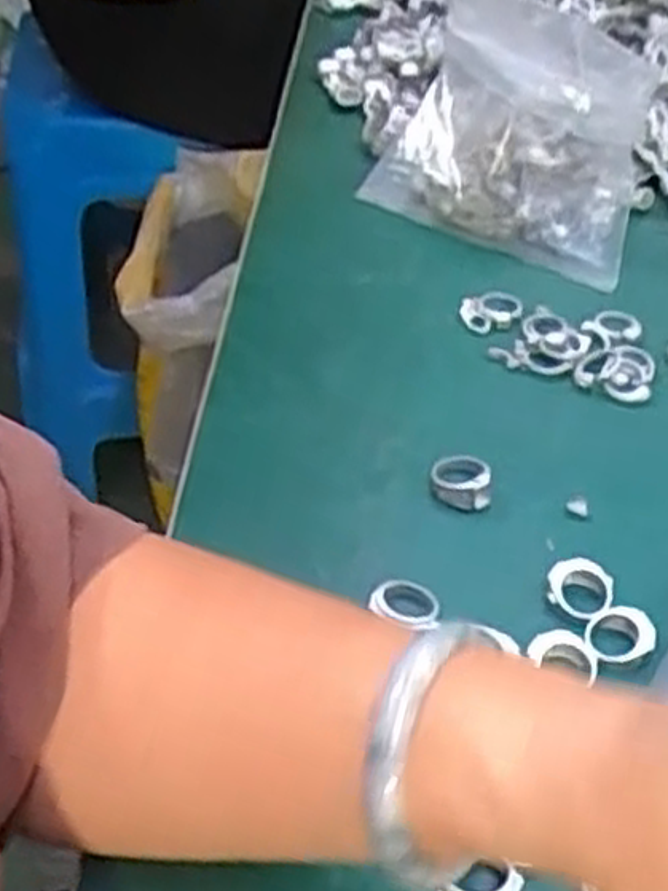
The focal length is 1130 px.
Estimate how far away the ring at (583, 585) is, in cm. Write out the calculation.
Endpoints: (544, 590), (614, 590)
Physical span ≈ 2.7 cm
Apparent span = 614 - 544 = 70 px
Depth = focal length × physical span / apparent span = 1130 × 2.7 / 70 = 43.6 cm
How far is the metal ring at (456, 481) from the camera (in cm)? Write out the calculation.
Endpoints: (428, 484), (492, 484)
Physical span ≈ 2.6 cm
Apparent span = 492 - 428 = 64 px
Depth = focal length × physical span / apparent span = 1130 × 2.6 / 64 = 45.9 cm
